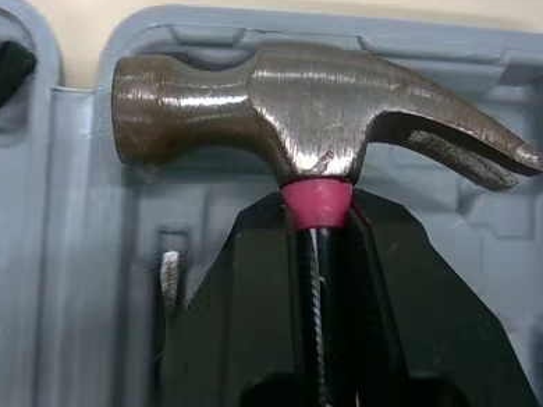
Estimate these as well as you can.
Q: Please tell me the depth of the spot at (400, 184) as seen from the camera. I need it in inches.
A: The spot at (400, 184) sits about 5.4 in away.
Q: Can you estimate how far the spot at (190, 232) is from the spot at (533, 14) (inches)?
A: They're about 4.6 in apart.
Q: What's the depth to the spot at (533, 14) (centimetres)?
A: That's 15.5 cm.
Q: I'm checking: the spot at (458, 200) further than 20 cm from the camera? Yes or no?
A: no
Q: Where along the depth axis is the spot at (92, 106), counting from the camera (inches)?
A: It's 5.0 in away.
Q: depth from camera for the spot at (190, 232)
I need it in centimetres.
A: Approximately 13.1 cm.
